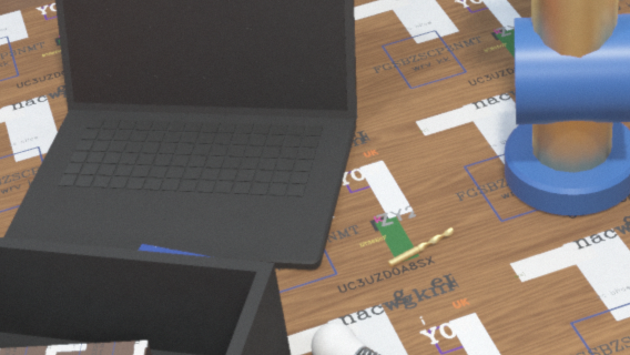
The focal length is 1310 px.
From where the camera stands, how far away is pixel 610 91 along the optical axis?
3.881ft

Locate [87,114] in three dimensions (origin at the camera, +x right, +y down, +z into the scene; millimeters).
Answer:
(-254, -70, 1458)

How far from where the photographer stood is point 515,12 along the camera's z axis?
1.53m

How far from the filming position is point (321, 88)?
1.40m

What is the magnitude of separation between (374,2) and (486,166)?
33.4 centimetres

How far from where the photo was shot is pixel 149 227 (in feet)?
4.28

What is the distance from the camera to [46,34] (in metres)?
1.61

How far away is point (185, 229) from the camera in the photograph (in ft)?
4.26

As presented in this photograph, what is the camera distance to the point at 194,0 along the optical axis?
4.559 feet

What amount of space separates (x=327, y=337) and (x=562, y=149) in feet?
0.99

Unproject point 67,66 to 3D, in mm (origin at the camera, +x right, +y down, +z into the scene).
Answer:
(-275, -123, 1450)

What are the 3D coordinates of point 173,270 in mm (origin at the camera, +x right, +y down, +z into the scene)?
(-120, 79, 1111)

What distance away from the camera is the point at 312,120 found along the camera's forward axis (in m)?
1.41

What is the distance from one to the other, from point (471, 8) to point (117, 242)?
0.53 metres

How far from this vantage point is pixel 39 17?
64.68 inches
